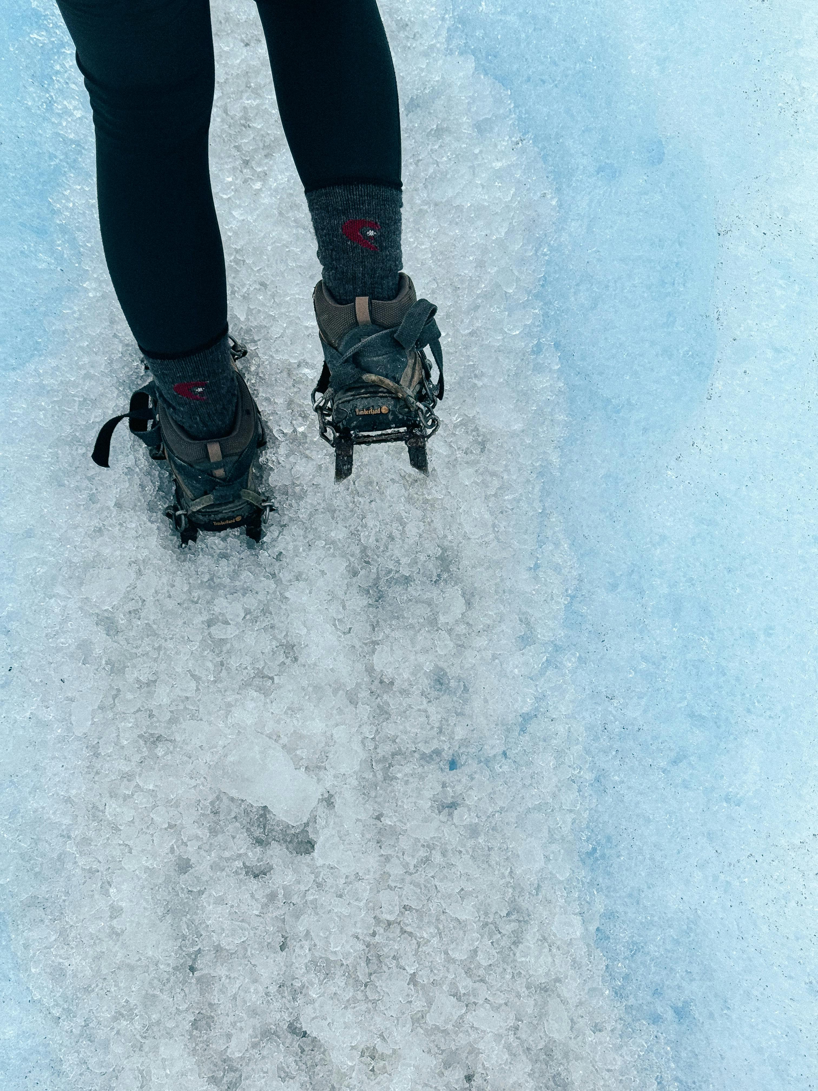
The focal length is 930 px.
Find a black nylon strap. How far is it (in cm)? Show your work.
Pixel: (133, 420)
Edge pixels: (94, 459), (149, 406)
Size in pixels = sqrt((149 - 94)**2 + (459 - 406)**2) = 76 px
Actual size ~ 8.0 cm
Distance = focal length * actual size / size in pixels = 930 * 8.0 / 76 = 97.9 cm
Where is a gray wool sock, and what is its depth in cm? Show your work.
Pixel: (358, 239)
Edge pixels: (349, 184), (368, 295)
Size in pixels = sqrt((368 - 349)**2 + (295 - 184)**2) = 113 px
Actual size ~ 9.3 cm
Distance = focal length * actual size / size in pixels = 930 * 9.3 / 113 = 76.5 cm
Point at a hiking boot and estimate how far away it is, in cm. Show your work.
Pixel: (201, 462)
Edge pixels: (133, 394), (262, 523)
Size in pixels = sqrt((262 - 133)**2 + (523 - 394)**2) = 182 px
Actual size ~ 18.5 cm
Distance = focal length * actual size / size in pixels = 930 * 18.5 / 182 = 94.5 cm
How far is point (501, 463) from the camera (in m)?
1.098
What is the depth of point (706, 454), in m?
1.138
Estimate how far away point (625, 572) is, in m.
1.108
